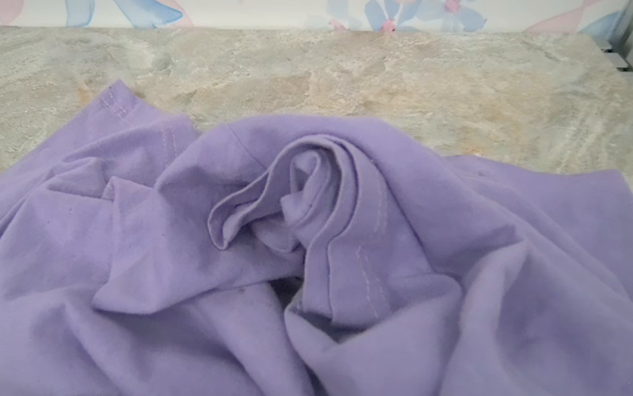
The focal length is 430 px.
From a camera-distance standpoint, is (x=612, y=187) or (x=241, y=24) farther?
(x=241, y=24)

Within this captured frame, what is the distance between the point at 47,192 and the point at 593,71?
15.15 inches

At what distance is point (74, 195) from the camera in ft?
0.616

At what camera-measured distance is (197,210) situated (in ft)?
0.528

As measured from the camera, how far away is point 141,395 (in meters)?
0.126

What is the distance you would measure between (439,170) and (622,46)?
378 millimetres

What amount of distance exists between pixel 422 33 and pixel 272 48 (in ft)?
0.428

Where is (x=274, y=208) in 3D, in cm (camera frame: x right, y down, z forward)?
(-1.6, 0.4, 15.6)

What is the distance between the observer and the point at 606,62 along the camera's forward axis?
371 mm

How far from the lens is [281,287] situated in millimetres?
163

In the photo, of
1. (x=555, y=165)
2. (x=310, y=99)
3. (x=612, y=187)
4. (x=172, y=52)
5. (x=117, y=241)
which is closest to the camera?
(x=117, y=241)

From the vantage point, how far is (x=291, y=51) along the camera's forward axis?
0.366 metres

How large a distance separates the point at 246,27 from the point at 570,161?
299mm

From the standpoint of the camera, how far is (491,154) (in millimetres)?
290

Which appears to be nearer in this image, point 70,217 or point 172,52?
point 70,217

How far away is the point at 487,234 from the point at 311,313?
64mm

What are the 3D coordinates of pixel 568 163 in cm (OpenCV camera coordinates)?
(15.3, -1.9, 28.7)

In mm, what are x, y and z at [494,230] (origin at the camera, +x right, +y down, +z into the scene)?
(58, 11, 152)

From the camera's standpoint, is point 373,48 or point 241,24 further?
point 241,24

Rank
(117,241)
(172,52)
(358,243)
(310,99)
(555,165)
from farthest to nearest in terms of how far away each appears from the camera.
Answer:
(172,52) > (310,99) > (555,165) > (117,241) > (358,243)

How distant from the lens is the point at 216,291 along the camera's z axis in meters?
0.152

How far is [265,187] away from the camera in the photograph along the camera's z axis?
0.153 m

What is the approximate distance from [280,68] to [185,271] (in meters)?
0.235
